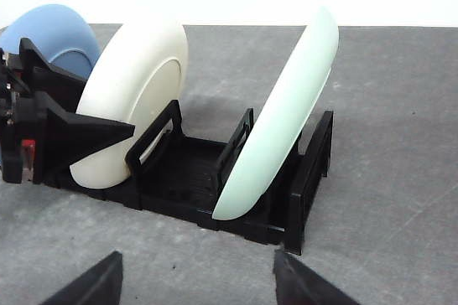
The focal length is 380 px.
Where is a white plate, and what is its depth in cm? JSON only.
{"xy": [300, 83], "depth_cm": 24.4}
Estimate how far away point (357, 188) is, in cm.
39.4
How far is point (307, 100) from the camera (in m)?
0.255
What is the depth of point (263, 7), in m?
0.708
